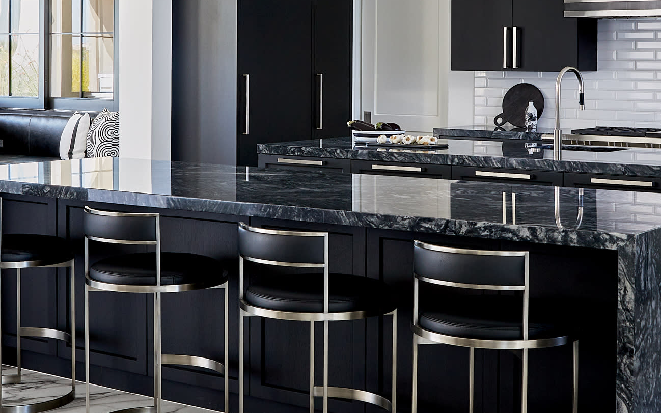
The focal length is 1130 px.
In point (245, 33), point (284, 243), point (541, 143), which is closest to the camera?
point (284, 243)

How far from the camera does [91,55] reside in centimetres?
1070

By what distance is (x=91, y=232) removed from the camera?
3924mm

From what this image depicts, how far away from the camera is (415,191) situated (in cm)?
410

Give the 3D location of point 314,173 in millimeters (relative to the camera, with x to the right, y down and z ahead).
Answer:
(-66, -139, 4779)

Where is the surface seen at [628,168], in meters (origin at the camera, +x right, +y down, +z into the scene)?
(1.36, -0.18, 5.15)

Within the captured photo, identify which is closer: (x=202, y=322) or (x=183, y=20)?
(x=202, y=322)

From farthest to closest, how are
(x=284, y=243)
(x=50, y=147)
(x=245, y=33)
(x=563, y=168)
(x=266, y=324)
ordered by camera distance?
1. (x=50, y=147)
2. (x=245, y=33)
3. (x=563, y=168)
4. (x=266, y=324)
5. (x=284, y=243)

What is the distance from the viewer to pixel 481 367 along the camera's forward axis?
3.66 m

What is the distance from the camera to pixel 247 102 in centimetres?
791

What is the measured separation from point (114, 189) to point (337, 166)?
226cm

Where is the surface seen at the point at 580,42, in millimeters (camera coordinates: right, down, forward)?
(1759, -1153, 7893)

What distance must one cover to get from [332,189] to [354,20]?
5.22m

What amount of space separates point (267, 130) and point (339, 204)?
175 inches

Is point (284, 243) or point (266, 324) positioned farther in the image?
point (266, 324)

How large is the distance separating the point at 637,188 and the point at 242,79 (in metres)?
3.44

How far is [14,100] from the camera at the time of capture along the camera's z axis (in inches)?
439

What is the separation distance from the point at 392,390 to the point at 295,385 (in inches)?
17.4

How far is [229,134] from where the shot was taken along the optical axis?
7894 millimetres

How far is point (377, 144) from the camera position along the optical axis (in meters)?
6.19

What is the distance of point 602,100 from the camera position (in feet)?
26.9

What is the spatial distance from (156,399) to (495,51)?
4.97 m

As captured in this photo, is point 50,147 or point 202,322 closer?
point 202,322
